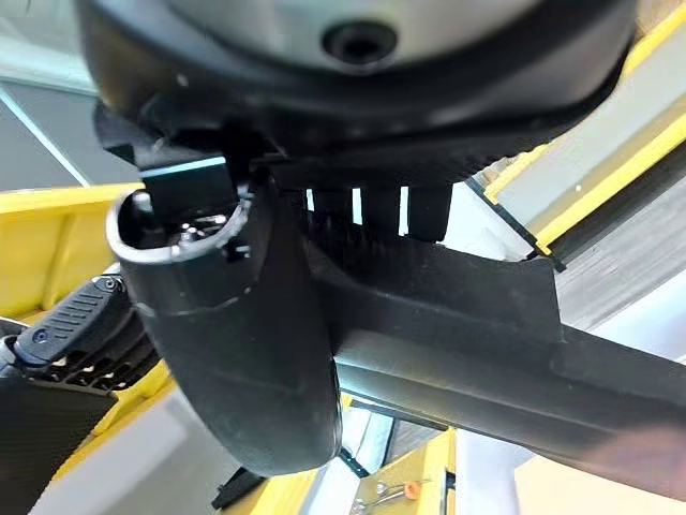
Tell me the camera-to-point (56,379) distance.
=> Roughly 13.4 cm
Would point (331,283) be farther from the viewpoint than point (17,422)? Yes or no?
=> No
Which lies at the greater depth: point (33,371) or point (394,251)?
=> Point (33,371)
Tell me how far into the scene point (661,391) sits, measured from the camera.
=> Roughly 7.8 cm
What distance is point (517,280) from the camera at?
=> Roughly 9.1 cm
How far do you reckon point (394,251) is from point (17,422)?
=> Roughly 16.2 cm
